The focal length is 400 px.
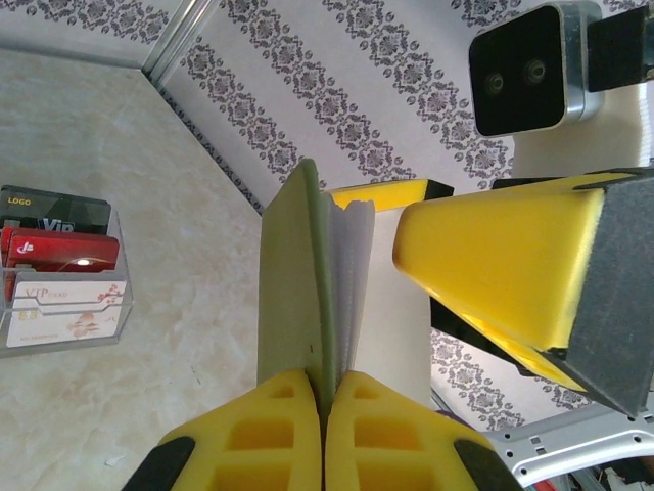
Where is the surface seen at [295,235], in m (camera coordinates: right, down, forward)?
(-0.006, -0.003, 0.092)

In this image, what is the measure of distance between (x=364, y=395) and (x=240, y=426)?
0.025 metres

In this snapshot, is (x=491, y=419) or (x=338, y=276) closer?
(x=338, y=276)

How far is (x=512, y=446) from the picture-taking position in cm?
41.0

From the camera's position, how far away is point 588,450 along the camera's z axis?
0.385m

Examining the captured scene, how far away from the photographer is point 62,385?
1.087 feet

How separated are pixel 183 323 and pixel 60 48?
47.7cm

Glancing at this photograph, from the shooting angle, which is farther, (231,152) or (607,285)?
(231,152)

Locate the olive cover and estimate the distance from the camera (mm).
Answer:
[315, 266], 81 mm

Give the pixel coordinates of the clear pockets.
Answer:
[352, 266]

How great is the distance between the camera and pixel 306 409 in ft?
0.241

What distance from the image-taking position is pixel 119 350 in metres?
0.384

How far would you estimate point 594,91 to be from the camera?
0.137 m

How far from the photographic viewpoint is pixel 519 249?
82 mm

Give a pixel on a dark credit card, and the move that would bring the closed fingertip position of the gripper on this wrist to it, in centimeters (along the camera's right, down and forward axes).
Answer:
(57, 209), offset (-23.2, -6.9, 25.7)

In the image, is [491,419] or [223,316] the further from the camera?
[491,419]

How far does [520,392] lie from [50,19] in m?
0.953

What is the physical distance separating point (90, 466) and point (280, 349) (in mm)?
303

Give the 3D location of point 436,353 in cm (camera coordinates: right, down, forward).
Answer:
(21.9, 19.6, 75.3)

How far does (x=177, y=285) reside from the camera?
0.486 metres
